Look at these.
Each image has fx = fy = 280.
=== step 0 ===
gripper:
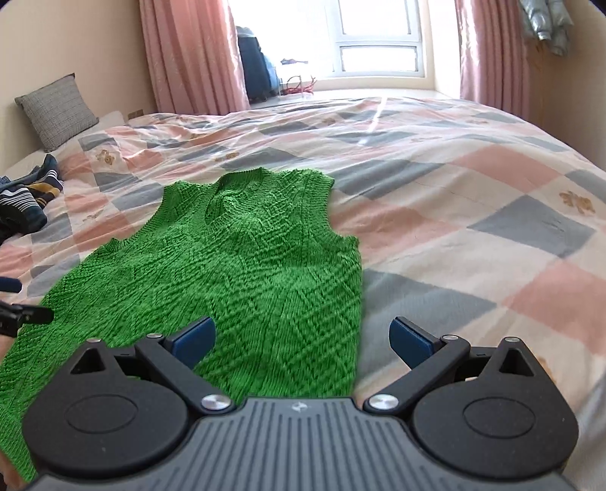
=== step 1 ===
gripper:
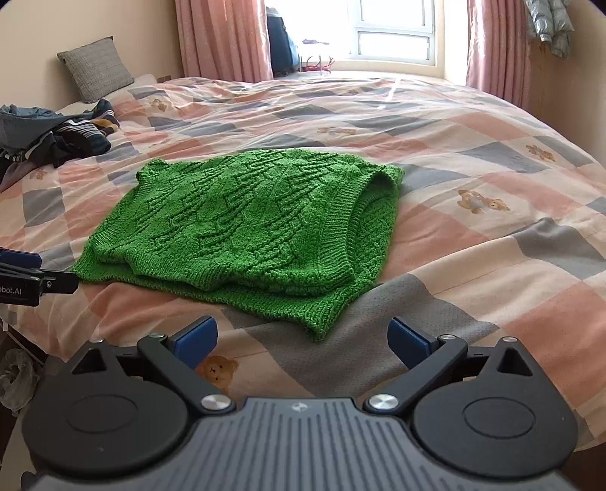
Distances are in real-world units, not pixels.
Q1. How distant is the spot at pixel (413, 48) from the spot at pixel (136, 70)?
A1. 242.7 cm

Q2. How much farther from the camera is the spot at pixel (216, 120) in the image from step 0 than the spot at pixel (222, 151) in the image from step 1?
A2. 54.9 cm

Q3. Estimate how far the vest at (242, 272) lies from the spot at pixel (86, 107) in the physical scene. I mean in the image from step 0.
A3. 159.3 cm

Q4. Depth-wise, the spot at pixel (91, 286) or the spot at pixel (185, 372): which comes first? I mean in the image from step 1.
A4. The spot at pixel (185, 372)

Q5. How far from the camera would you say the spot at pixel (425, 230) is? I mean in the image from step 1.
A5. 28.3 cm

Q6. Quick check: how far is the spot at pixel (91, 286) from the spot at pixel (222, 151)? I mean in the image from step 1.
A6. 41.2 cm

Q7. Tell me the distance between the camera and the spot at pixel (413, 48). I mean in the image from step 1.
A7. 201.6 cm

